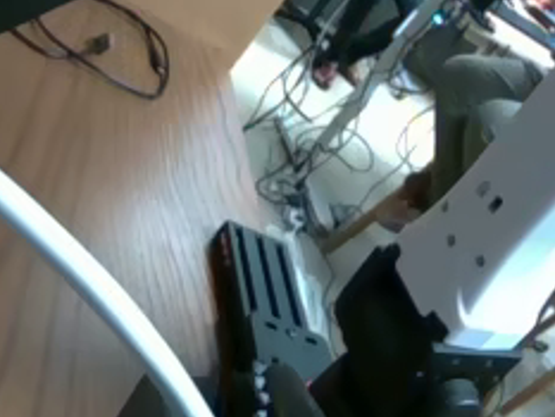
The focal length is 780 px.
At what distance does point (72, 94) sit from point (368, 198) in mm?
2510

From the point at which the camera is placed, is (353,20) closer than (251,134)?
No

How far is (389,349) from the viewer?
39.9 centimetres

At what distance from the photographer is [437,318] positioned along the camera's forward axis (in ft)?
1.25

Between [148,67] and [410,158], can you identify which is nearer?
[148,67]

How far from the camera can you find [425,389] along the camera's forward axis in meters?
0.39

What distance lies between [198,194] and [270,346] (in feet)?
0.59

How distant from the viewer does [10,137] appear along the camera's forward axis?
55.3 cm

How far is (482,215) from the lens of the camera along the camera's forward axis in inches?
14.25

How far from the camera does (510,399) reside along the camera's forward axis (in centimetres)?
253.5

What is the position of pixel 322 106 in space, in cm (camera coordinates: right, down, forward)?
(20.3, -47.4, 355.8)

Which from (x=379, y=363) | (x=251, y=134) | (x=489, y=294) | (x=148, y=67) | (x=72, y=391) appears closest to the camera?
(x=489, y=294)

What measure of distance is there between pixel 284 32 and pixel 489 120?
6.796 feet

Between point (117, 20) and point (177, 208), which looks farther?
point (117, 20)

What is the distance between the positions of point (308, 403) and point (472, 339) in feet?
1.02

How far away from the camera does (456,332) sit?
373mm

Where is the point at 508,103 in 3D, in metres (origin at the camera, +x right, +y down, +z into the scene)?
(0.608, -0.280, 2.079)

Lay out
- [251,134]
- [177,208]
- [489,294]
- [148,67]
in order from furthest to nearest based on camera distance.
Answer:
[251,134], [148,67], [177,208], [489,294]

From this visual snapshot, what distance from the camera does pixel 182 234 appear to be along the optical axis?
604 mm

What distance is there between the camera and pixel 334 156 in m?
3.22

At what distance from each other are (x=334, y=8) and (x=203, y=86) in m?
3.01

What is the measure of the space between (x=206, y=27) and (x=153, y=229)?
38.0cm

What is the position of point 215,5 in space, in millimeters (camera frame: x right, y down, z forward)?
(-72, -233, 874)
